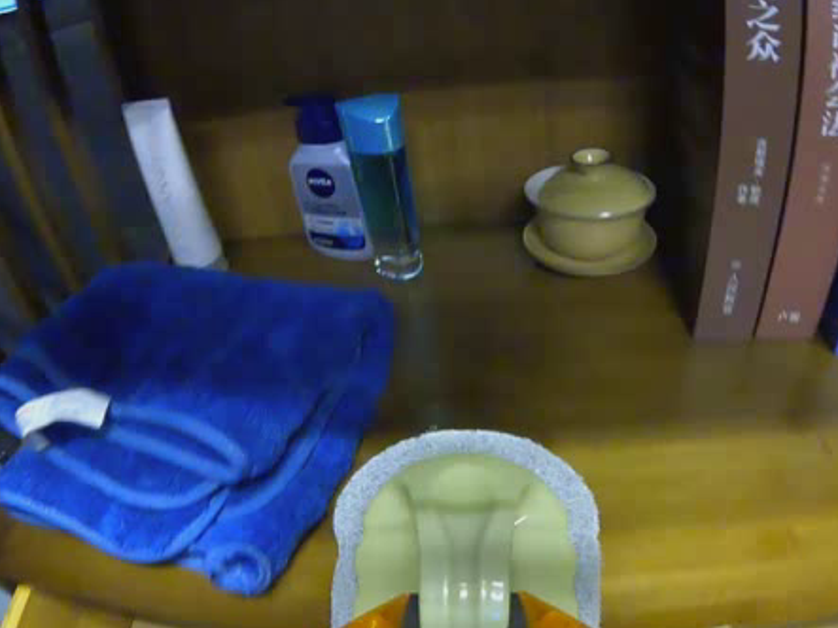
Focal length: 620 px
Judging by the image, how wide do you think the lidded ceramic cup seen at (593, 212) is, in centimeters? 6.7 centimeters
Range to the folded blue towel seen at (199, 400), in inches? 9.5 inches
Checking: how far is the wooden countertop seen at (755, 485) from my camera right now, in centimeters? 25.3 centimeters
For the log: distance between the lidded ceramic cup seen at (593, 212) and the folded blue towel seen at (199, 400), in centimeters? 24.6 centimeters
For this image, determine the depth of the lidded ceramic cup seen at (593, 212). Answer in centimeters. 35.1 centimeters
